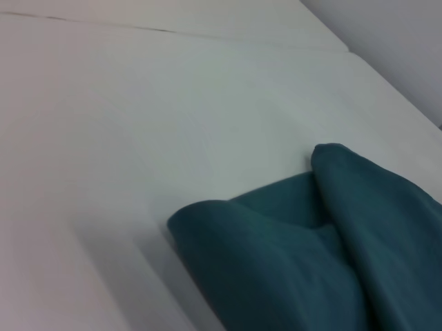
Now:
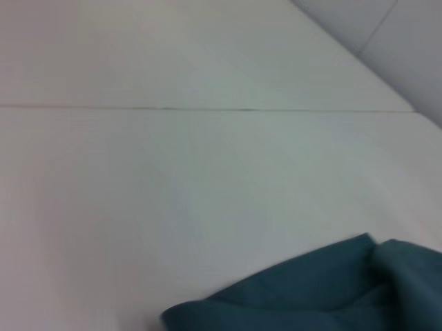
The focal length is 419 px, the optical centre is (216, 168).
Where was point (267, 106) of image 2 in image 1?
[186, 30]
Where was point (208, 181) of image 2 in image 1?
[99, 104]
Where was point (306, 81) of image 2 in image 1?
[236, 10]
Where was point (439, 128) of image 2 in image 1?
[373, 69]
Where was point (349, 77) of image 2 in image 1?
[283, 11]
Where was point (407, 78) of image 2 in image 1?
[344, 16]
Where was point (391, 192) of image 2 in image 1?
[317, 128]
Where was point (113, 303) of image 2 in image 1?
out of view
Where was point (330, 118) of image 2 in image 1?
[258, 50]
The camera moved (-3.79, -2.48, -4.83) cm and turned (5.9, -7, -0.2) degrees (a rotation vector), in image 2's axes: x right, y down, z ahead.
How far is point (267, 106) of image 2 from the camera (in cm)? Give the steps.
Match in image 1: (186, 30)
Lens distortion: small
With the camera's turn undone = (186, 30) rotated by (-5.9, 7, 0.2) degrees = (238, 77)
Parallax in x = 238 - 267 = -29 px
Pixels from centre = 238 - 216 = 22 px
Depth = (focal length * move right - pixels from centre * move ahead) / parallax = (419 * (-3.79) - 22 * (-4.83)) / (-29) = (-1588.01 - (-106.26)) / (-29) = -1481.75 / (-29) = 51.1 cm
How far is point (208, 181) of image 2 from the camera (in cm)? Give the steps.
Match in image 1: (99, 104)
Lens distortion: small
With the camera's turn undone = (99, 104) rotated by (-5.9, 7, 0.2) degrees = (154, 148)
Parallax in x = 154 - 208 = -54 px
Pixels from centre = 154 - 216 = -62 px
Depth = (focal length * move right - pixels from centre * move ahead) / parallax = (419 * (-3.79) - (-62) * (-4.83)) / (-54) = (-1588.01 - 299.46) / (-54) = -1887.47 / (-54) = 35.0 cm
